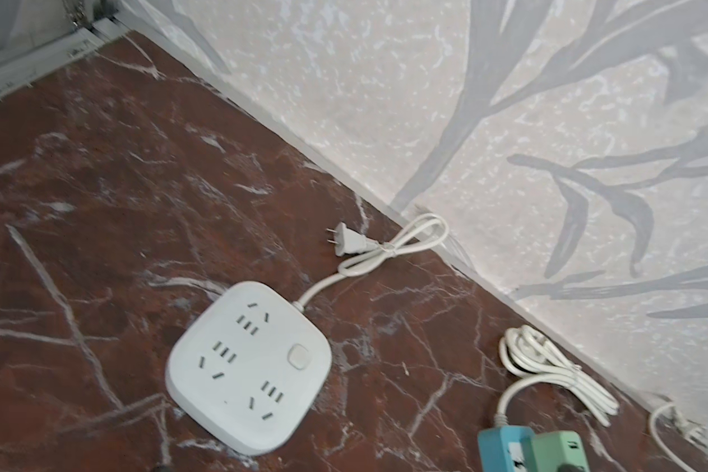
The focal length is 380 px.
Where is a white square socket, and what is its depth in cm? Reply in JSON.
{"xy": [250, 357], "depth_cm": 27.0}
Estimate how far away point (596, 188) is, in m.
0.400
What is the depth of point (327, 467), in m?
0.294
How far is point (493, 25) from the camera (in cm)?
33.1
